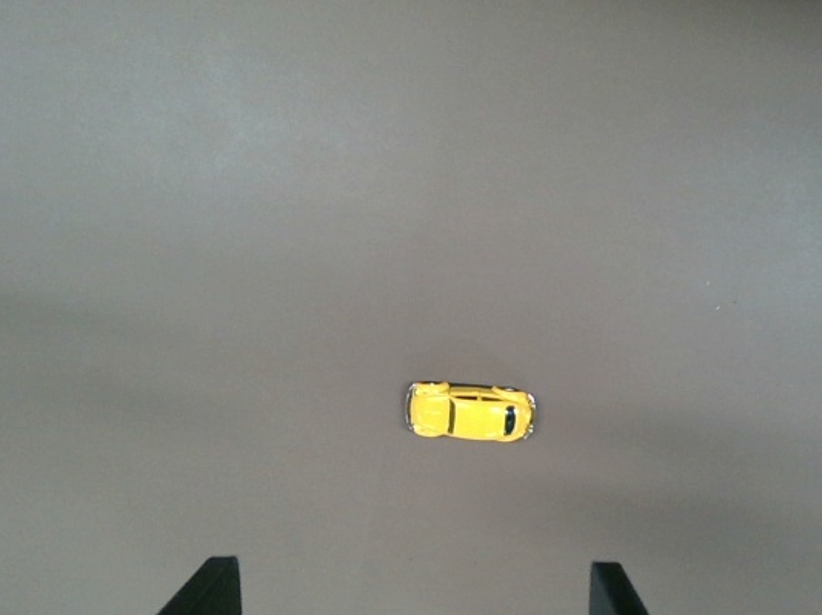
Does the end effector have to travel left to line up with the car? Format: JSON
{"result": false}
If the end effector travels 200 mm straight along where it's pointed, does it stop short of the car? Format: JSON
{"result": true}
